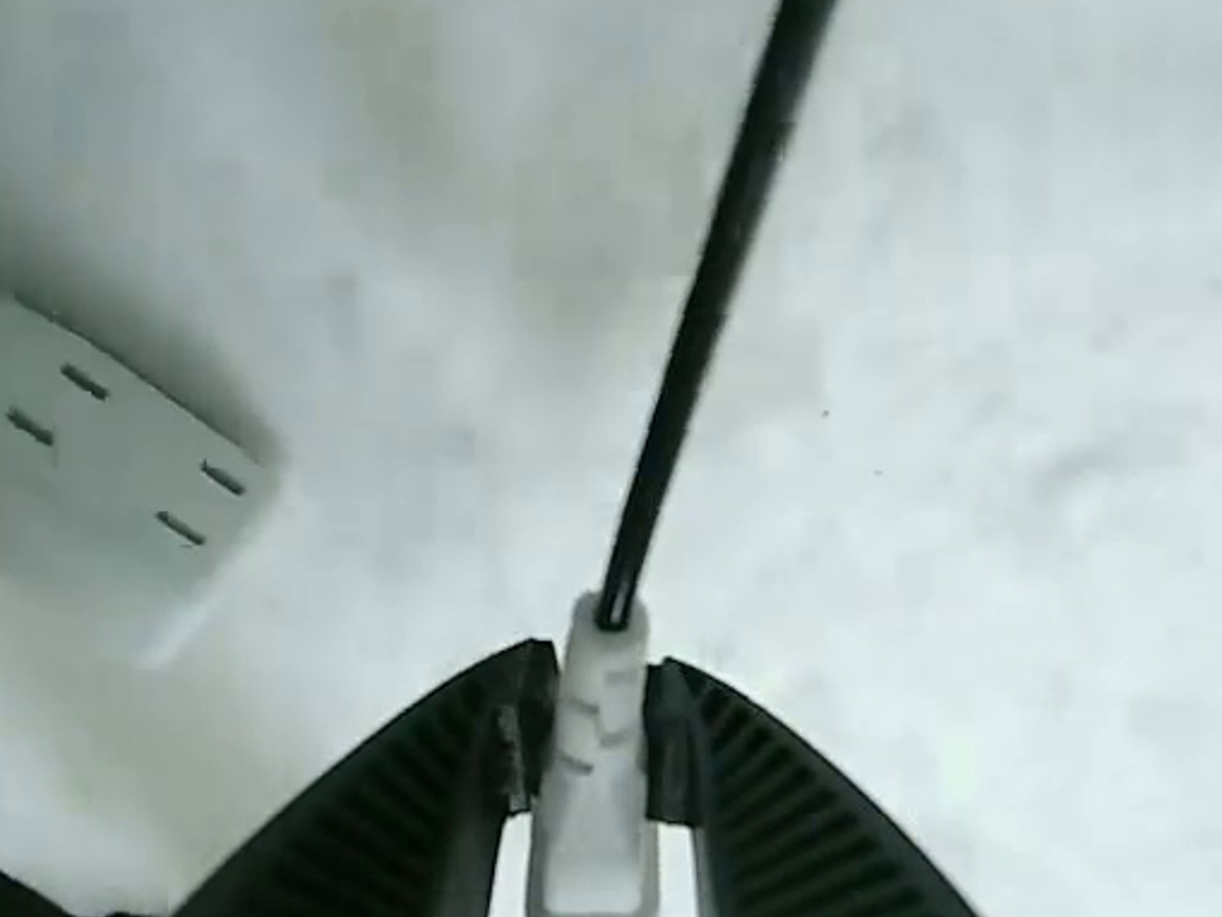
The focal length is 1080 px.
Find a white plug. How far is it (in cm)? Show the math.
Pixel: (594, 870)
Endpoints: (543, 780), (647, 780)
Span in pixels = 647 - 543 = 104 px
Actual span ≈ 1.2 cm
Depth = focal length × actual span / span in pixels = 1080 × 1.2 / 104 = 12.5 cm
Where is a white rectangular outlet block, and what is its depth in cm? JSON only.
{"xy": [13, 438], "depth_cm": 13.9}
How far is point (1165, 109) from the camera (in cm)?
11.9
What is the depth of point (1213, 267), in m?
0.130
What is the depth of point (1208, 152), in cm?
12.2
